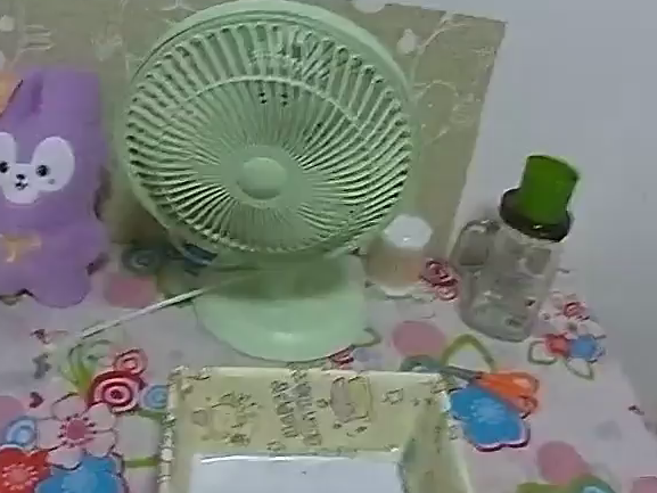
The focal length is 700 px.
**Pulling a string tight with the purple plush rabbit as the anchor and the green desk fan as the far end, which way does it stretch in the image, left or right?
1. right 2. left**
1

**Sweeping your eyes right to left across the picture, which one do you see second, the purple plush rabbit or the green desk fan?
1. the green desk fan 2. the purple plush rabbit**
2

